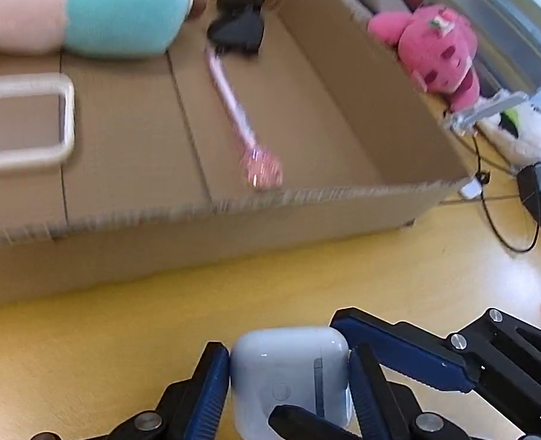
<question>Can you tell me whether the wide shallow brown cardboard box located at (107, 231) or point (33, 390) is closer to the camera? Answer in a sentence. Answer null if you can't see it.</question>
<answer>The wide shallow brown cardboard box located at (107, 231) and point (33, 390) differ in depth, and the closer of them is the wide shallow brown cardboard box located at (107, 231).</answer>
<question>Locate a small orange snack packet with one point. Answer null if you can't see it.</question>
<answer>null</answer>
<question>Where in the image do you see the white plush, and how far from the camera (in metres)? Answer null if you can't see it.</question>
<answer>(528, 130), 0.513 meters</answer>
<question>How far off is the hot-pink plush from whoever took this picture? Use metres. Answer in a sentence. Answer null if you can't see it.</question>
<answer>From the lens, the hot-pink plush is about 0.474 meters away.</answer>
